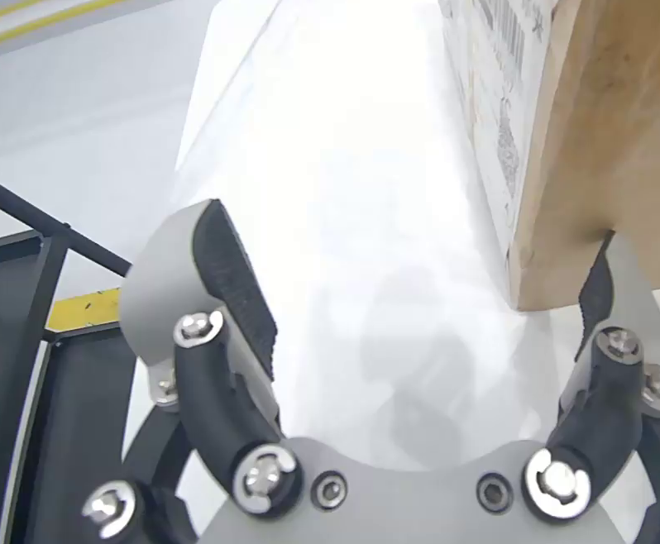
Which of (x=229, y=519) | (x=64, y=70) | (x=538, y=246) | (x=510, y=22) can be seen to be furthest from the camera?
(x=64, y=70)

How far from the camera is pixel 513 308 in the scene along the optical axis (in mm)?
182

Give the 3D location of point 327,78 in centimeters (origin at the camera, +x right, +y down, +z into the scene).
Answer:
(-0.4, -14.8, 29.1)

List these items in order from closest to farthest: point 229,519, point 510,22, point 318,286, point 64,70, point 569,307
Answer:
point 229,519 < point 510,22 < point 569,307 < point 318,286 < point 64,70

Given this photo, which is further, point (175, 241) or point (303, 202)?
point (303, 202)

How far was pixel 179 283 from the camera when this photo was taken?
93mm

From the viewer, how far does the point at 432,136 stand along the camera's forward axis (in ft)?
0.783

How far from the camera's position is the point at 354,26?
310 mm

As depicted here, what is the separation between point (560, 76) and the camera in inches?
2.69

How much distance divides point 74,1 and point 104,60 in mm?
541

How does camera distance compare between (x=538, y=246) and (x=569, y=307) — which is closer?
(x=538, y=246)

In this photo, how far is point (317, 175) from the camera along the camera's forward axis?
255 millimetres

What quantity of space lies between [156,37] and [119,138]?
538 millimetres

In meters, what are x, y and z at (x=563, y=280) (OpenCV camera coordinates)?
(0.094, 0.005, 0.149)

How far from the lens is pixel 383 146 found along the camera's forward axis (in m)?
0.248

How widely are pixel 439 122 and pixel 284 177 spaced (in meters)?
0.108

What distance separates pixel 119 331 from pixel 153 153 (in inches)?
23.60

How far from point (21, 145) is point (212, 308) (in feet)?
5.998

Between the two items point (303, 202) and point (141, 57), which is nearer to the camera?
point (303, 202)

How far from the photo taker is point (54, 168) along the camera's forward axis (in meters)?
1.411

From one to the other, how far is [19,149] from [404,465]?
181.5 cm

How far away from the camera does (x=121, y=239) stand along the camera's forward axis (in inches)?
46.94

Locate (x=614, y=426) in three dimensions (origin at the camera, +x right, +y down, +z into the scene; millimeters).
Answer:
(49, 28, 64)
